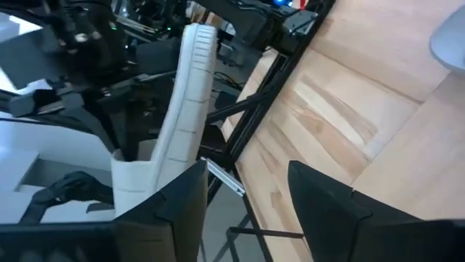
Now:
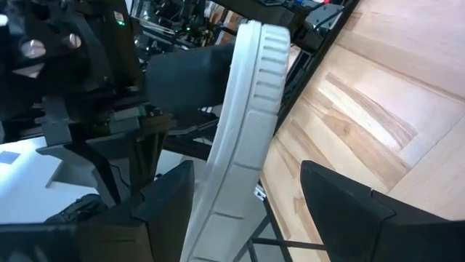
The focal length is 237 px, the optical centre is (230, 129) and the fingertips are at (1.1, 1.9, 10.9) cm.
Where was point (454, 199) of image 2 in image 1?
[404, 187]
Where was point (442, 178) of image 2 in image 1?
[395, 168]
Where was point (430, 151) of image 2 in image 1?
[387, 146]
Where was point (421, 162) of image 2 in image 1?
[379, 155]
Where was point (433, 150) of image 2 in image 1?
[389, 144]
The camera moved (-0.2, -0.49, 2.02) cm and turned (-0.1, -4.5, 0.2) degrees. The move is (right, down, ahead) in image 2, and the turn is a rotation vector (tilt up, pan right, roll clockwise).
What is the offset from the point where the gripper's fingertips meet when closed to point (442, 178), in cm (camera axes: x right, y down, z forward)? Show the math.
Same point in image 1: (395, 168)
Lens distortion: small
With the camera's turn undone = (395, 168) rotated by (0.1, 4.5, -0.2) degrees = (424, 169)
Disparity in x = 424 − 442 = -18 px
Pixels from centre = 424 − 230 = 194 px
Depth = (focal length × move right − pixels from centre × move ahead) ÷ disparity = (237 × (-0.2) − 194 × 2.02) ÷ (-18) = (-47.4 − 391.88) ÷ (-18) = -439.28 ÷ (-18) = 24.4 cm
Right of the camera ≈ 22.1 cm
Down from the camera ≈ 5.1 cm
Offset = (right, down, depth) − fingertips = (22.1, 5.1, 24.4) − (1.1, 1.9, 10.9) = (21.0, 3.2, 13.5) cm
Between the fingers? no
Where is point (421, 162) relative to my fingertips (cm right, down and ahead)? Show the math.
Same point in image 1: (379, 155)
Lens distortion: small
With the camera's turn undone = (379, 155) rotated by (0.1, 4.5, -0.2) degrees = (406, 155)
Disparity in x = 406 − 421 = -15 px
Pixels from centre = 406 − 230 = 176 px
Depth = (focal length × move right − pixels from centre × move ahead) ÷ disparity = (237 × (-0.2) − 176 × 2.02) ÷ (-15) = (-47.4 − 355.52) ÷ (-15) = -402.92 ÷ (-15) = 26.9 cm
Right of the camera ≈ 22.0 cm
Down from the camera ≈ 3.8 cm
Offset = (right, down, depth) − fingertips = (22.0, 3.8, 26.9) − (1.1, 1.9, 10.9) = (20.9, 1.9, 16.0) cm
Between the fingers? no
